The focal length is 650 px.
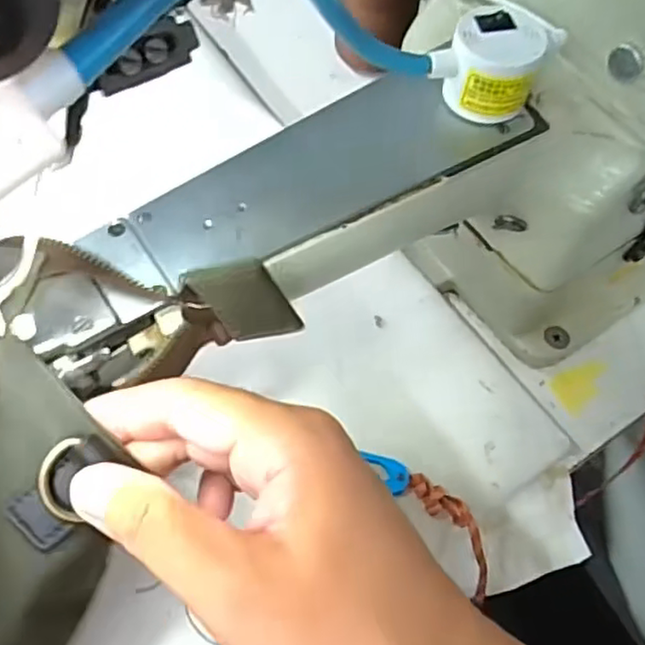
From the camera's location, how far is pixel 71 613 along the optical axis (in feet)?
0.769

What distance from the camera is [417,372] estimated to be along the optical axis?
368 millimetres

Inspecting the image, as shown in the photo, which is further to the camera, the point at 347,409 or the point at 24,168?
the point at 347,409

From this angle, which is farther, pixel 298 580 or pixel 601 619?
pixel 601 619

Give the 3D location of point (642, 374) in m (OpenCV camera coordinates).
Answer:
(0.196, 0.032, 0.399)

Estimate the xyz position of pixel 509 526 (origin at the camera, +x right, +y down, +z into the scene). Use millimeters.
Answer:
(100, 110, 349)

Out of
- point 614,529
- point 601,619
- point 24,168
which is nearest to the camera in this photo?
point 24,168

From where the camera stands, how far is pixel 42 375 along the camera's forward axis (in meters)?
0.217

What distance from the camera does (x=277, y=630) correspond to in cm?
17.2

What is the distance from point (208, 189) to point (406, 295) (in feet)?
0.553

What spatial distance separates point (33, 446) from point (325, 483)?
101 millimetres

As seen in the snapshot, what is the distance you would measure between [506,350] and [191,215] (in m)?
0.230

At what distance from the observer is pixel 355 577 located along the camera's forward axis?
0.176 meters

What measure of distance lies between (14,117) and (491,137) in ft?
0.657

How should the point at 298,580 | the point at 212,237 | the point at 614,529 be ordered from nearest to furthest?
the point at 298,580, the point at 212,237, the point at 614,529

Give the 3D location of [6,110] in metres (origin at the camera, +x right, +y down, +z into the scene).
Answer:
(-0.058, -0.039, 0.120)

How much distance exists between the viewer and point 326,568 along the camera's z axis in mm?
175

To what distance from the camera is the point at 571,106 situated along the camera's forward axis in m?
0.284

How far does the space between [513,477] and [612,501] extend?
38.5cm

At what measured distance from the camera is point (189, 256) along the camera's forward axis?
0.242 m

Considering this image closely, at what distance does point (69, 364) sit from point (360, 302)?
0.640ft

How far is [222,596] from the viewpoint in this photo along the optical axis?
0.575 feet

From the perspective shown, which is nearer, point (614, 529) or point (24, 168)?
point (24, 168)
